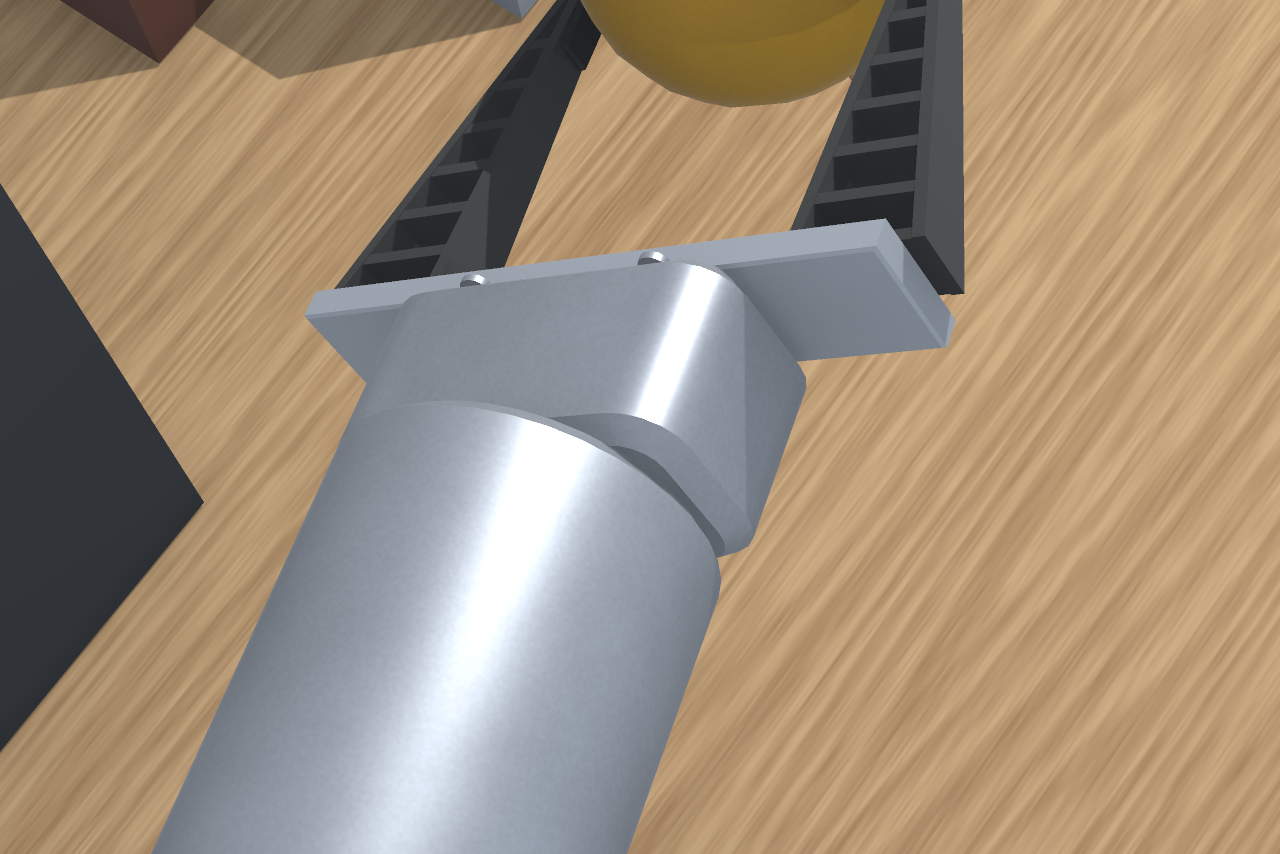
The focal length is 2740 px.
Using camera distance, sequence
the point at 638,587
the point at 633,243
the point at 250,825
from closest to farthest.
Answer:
the point at 250,825, the point at 638,587, the point at 633,243

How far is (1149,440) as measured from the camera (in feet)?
4.939

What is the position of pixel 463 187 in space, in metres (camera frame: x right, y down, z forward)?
(-0.030, -0.040, 0.463)

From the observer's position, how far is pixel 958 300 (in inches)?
60.91

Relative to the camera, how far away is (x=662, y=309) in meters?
0.389

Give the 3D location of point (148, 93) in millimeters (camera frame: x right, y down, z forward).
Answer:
(-295, -200, 1643)

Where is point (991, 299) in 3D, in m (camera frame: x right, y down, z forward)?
(0.198, -0.072, 1.546)

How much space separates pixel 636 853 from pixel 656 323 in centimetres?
108.0

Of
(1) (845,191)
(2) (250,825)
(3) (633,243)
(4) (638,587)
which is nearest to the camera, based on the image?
(2) (250,825)

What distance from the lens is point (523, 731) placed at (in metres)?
0.355

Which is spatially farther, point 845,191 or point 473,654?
point 845,191

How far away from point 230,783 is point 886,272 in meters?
0.115

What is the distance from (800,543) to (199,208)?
0.412 meters

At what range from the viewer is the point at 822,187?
15.98 inches

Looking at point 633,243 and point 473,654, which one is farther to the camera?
point 633,243

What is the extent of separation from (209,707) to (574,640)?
115.6 centimetres

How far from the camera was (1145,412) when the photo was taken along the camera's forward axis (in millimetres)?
1512

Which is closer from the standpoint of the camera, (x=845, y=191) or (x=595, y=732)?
(x=595, y=732)

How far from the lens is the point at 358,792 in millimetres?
346

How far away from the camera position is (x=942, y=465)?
1510mm

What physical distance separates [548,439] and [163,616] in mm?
1170

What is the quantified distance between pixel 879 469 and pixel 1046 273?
15.2cm

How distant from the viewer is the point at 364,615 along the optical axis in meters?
0.361
